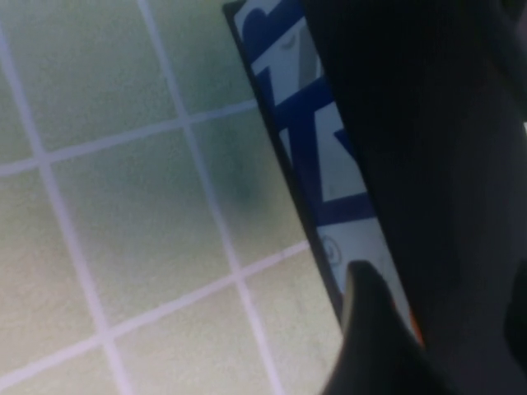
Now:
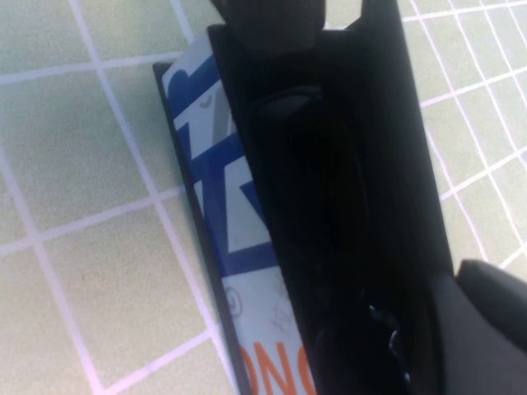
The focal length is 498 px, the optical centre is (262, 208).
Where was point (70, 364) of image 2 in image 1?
[210, 242]
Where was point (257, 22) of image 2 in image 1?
out of view
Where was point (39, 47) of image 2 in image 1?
out of view
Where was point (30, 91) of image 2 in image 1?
out of view
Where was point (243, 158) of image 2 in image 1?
moved
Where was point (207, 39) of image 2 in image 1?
out of view
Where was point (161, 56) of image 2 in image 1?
out of view
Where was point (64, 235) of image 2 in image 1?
[206, 121]
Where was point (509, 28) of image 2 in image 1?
out of view
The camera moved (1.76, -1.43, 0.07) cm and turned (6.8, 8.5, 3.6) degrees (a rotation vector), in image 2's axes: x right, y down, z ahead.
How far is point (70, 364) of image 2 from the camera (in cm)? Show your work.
Same point in image 1: (210, 242)
Lens distortion: small
Without the rotation = (210, 242) rotated by (-6.8, -8.5, -3.6) degrees = (136, 310)
Disparity in x = 136 - 70 = 66 px
Pixels from centre = 136 - 262 = -126 px
Depth = (focal length · move right - pixels from centre · move ahead) / disparity = (498 · 1.76 - (-126) · 0.07) / 66 = (876.48 - (-8.82)) / 66 = 885.3 / 66 = 13.4 cm
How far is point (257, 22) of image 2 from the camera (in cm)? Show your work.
Same point in image 1: out of view, so can't triangulate
Depth ≈ 13.0 cm
